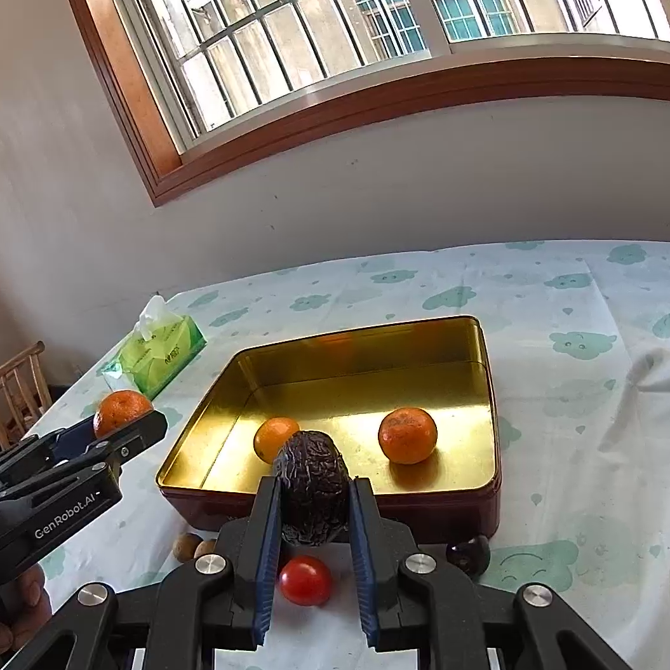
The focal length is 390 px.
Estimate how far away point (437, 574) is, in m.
0.076
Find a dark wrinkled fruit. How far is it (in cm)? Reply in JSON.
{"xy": [308, 467], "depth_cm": 11.6}
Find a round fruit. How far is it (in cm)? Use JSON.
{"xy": [407, 435], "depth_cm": 25.7}
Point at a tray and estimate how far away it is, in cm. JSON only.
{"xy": [336, 383], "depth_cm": 37.8}
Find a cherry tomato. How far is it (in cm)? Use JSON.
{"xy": [305, 578], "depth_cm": 20.2}
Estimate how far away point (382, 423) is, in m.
0.273
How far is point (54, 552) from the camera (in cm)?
31.4
